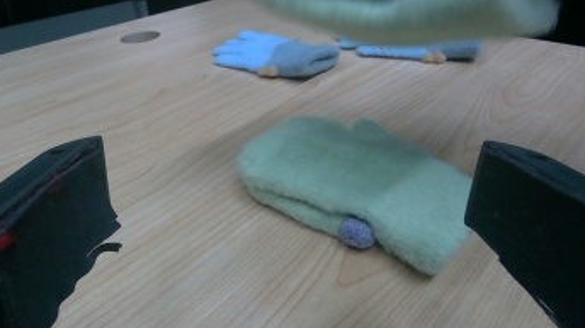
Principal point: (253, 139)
Operator: Provide the 3D position vector of the light blue fuzzy sock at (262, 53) in the camera's frame, axes x right, y down, z forward, in millimeters.
Robot: [9, -83, 355]
Operator: so where's the plain green mitten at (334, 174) relative to the camera? x, y, z please, in millimeters, axes x right, y down, z forward.
Robot: [39, 17, 180]
